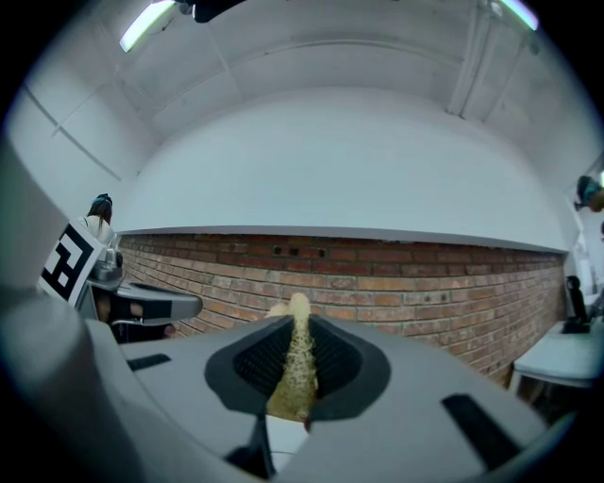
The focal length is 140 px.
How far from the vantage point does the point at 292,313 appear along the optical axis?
0.376 ft

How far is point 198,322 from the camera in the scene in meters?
0.55

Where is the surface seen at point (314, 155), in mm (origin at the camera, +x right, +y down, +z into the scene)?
(54, -415, 606)

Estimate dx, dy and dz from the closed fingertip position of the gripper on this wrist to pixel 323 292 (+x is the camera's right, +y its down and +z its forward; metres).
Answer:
(0.084, 0.137, 0.421)

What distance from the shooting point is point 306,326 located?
10.7 cm

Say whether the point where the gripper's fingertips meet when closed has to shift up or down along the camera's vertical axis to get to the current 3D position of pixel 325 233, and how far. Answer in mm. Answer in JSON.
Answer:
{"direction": "up", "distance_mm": 90}

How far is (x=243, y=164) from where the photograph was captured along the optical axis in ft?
2.20

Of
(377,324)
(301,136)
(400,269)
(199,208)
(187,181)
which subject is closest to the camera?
(377,324)

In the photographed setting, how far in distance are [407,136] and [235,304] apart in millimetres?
1245

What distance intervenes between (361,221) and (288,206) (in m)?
0.27

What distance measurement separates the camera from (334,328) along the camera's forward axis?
0.268 ft

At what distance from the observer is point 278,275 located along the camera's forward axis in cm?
57.9

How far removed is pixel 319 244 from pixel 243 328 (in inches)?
20.98

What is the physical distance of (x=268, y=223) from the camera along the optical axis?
0.51 meters

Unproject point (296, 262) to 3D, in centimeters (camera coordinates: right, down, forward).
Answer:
(-2.6, 8.0, 58.6)

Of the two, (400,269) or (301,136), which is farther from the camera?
(301,136)

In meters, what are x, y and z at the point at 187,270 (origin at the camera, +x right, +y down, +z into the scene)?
(-0.650, 0.151, 0.666)

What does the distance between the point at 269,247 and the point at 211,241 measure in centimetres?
35.2

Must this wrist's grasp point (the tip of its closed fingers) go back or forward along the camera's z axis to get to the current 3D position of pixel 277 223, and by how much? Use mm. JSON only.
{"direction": "forward", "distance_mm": 398}

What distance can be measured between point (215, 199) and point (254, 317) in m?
0.57

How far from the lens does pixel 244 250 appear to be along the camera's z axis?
0.65 meters

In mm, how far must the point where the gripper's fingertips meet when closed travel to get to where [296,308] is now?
12

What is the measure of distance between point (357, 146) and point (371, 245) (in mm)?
482

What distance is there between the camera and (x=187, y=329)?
544mm

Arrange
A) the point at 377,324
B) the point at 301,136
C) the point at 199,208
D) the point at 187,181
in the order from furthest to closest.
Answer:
the point at 187,181 > the point at 301,136 > the point at 199,208 > the point at 377,324

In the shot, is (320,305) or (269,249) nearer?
(320,305)

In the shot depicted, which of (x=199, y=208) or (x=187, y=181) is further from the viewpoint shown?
(x=187, y=181)
